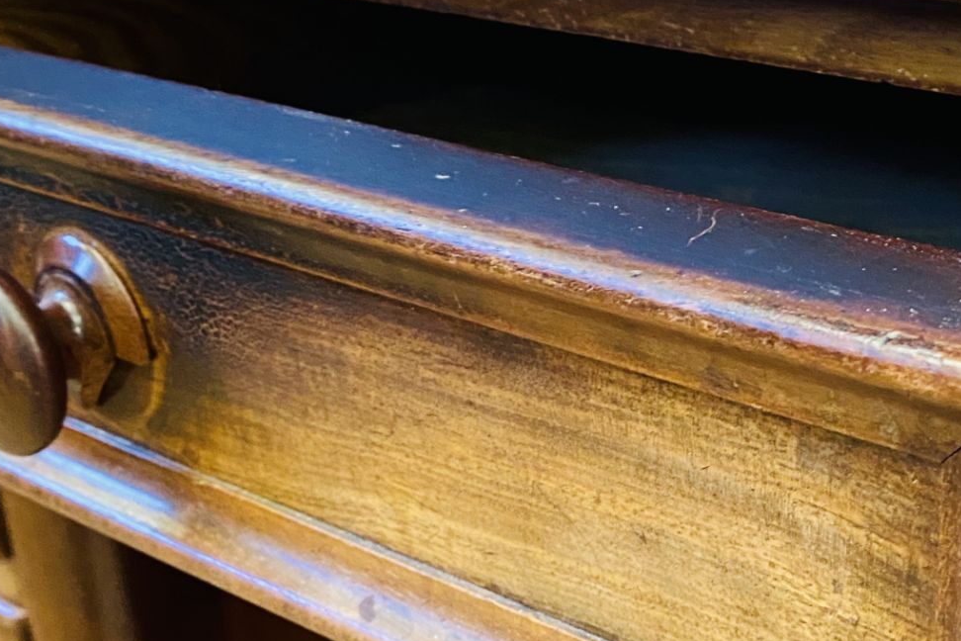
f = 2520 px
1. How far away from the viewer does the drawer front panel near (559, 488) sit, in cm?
79.4
